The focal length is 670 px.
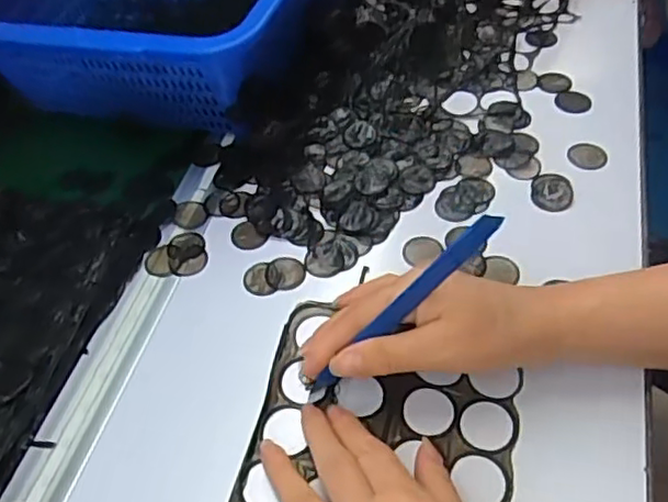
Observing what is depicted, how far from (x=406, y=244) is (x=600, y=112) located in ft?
0.677

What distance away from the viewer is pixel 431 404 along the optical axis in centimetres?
39.8

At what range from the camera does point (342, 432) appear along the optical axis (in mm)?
373

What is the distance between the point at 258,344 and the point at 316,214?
0.377 ft

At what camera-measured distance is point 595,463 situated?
0.374 metres

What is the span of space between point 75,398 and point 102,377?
20 mm

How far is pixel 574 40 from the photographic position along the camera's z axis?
2.008 ft

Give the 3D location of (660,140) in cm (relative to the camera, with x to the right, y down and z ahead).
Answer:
(70.8, -24.2, 150.6)

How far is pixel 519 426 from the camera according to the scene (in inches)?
15.26

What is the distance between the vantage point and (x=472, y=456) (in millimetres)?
377

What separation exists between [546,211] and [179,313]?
26.9 centimetres

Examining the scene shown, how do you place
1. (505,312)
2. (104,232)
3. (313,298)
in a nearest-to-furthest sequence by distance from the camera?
(505,312) < (313,298) < (104,232)

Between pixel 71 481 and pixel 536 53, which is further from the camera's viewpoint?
pixel 536 53

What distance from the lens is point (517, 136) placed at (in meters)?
0.534

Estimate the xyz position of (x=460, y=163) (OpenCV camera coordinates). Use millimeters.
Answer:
(95, -67, 519)

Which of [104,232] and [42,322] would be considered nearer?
[42,322]

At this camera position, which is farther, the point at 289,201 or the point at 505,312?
the point at 289,201

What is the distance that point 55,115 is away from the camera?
0.593 meters

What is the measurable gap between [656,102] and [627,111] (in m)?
1.185

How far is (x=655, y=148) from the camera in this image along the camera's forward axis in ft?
4.934

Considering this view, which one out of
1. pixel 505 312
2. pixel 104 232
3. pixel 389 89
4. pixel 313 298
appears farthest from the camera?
pixel 389 89

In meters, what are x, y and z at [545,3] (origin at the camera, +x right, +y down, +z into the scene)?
(0.198, -0.232, 0.640)
